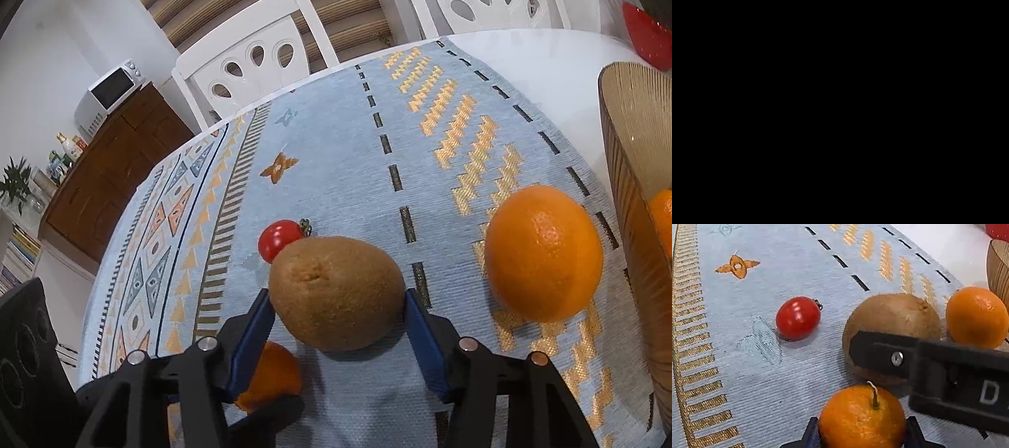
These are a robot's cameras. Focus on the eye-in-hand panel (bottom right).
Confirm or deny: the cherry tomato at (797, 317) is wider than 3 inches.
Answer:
no
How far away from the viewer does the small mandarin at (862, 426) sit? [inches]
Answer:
4.0
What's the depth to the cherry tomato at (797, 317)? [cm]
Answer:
14.7
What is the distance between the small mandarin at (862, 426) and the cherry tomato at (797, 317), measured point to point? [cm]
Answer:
8.3
